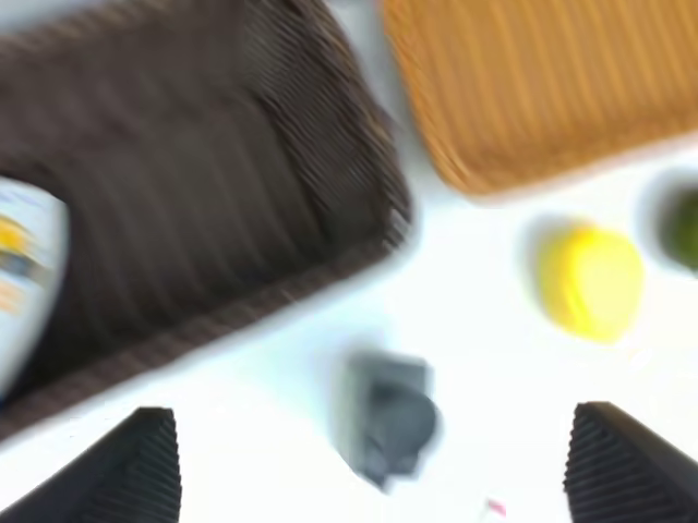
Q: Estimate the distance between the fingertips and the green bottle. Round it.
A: 20 centimeters
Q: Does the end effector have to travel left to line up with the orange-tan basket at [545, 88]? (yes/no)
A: No
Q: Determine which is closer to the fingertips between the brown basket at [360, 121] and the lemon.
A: The brown basket
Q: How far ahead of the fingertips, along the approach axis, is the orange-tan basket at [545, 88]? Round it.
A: 38 centimeters
